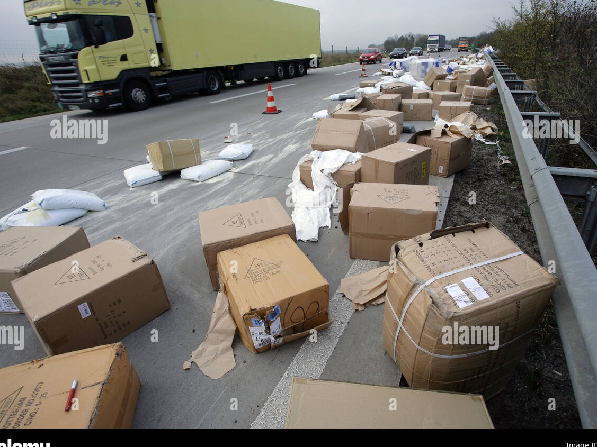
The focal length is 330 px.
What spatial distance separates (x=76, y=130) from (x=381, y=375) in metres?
10.5

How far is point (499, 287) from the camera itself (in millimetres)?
1456

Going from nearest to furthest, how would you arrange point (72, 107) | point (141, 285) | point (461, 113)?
point (141, 285) → point (461, 113) → point (72, 107)

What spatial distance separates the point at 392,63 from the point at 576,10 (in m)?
10.1

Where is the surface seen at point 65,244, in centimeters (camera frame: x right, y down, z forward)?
(-191, 17, 284)

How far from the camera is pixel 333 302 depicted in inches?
102

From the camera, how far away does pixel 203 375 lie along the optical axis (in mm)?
2104

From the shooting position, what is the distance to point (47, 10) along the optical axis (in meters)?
8.84

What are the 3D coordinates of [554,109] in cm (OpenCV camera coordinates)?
(400, -177, 499)

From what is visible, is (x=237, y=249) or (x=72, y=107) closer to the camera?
(x=237, y=249)

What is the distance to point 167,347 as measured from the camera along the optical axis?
234cm

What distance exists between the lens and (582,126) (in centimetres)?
399

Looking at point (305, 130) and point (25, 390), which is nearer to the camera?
point (25, 390)

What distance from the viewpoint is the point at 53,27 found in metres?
9.20

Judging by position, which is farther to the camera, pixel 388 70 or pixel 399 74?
pixel 388 70

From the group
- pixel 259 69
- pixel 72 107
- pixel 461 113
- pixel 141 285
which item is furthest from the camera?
pixel 259 69

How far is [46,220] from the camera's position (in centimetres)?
389

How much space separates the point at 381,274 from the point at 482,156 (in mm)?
3912

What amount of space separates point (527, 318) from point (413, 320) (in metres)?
0.50

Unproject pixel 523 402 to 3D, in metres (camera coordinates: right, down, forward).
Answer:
(1.23, 0.98, 1.76)

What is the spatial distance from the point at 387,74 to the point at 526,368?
49.1 feet

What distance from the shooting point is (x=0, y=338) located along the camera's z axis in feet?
8.36

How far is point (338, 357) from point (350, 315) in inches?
16.1
